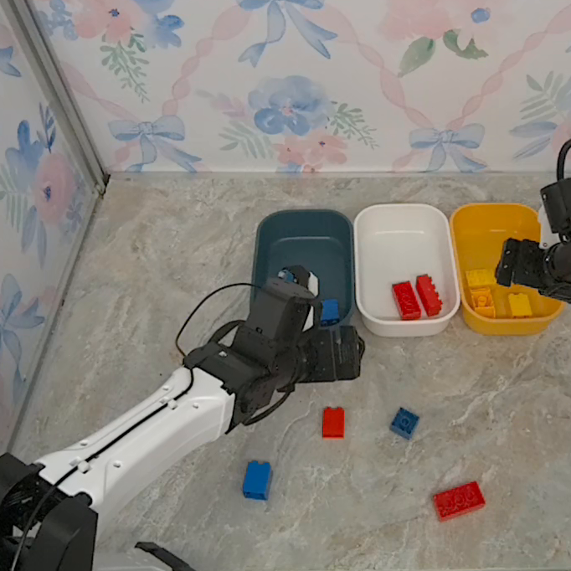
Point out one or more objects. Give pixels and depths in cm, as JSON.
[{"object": "blue lego brick", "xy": [257, 475], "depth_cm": 85.3}, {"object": "yellow round lego piece", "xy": [480, 297], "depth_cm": 100.6}, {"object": "red lego brick", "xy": [433, 302], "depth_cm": 102.4}, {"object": "dark blue square lego", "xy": [404, 421], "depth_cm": 89.9}, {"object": "red lego brick", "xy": [453, 503], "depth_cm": 83.2}, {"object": "small red lego brick", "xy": [334, 419], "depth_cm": 91.5}]
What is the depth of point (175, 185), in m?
1.221
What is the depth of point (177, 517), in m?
0.834
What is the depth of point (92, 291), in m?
1.064
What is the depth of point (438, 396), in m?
0.945
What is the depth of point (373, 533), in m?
0.821
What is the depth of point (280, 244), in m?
1.111
